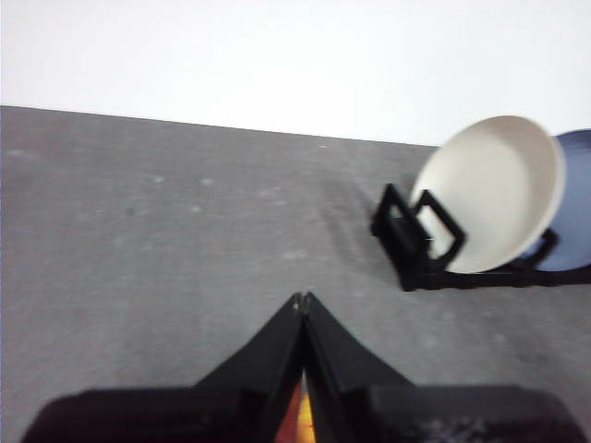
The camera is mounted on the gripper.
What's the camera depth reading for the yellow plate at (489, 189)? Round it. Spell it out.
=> Fifty-three centimetres.
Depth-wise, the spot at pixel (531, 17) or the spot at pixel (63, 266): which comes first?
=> The spot at pixel (63, 266).
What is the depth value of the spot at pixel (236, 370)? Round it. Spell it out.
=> Eight centimetres.
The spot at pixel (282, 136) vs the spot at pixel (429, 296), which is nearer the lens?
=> The spot at pixel (429, 296).
